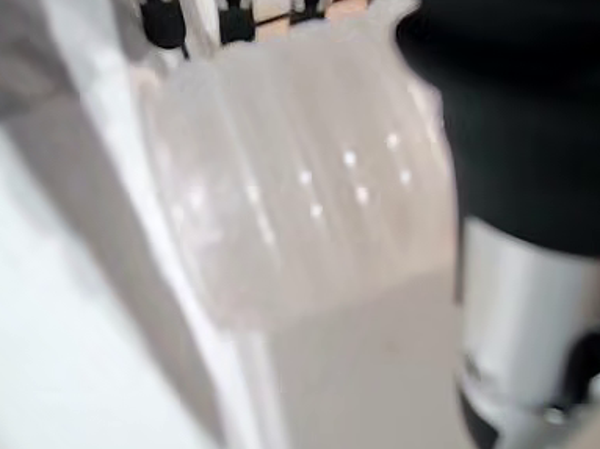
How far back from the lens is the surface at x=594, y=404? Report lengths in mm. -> About 81 mm from the camera.
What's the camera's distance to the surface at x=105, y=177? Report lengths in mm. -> It's about 84 mm away.
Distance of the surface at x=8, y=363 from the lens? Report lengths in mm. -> About 52 mm from the camera.
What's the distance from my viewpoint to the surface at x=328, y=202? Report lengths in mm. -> 108 mm from the camera.
